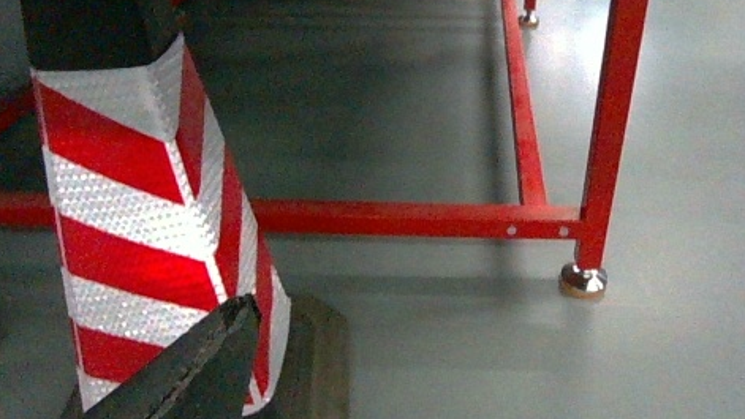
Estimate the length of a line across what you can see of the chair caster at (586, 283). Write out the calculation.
Physical size ≈ 7.1 cm
Endpoints: (561, 279), (604, 286)
Size in pixels = √((604 − 561)² + (286 − 279)²) = 44 px
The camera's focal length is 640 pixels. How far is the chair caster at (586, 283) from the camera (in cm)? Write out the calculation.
Distance = focal length × physical size ÷ size in pixels = 640 × 7.1 ÷ 44 = 103.3 cm
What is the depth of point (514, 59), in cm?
155.0
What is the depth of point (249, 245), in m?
0.754
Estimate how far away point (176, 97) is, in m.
0.605
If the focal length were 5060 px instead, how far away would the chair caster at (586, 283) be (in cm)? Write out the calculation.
Distance = focal length × physical size ÷ size in pixels = 5060 × 7.1 ÷ 44 = 816.5 cm
